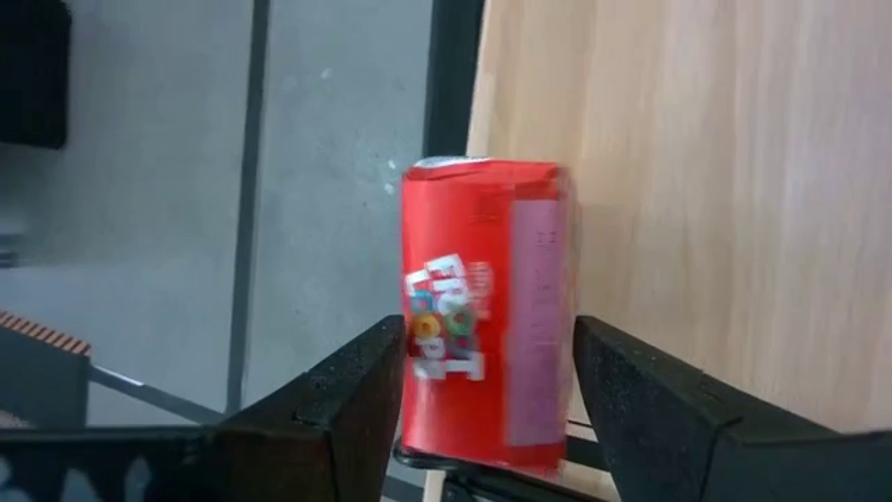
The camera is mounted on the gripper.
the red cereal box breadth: 3.7 cm
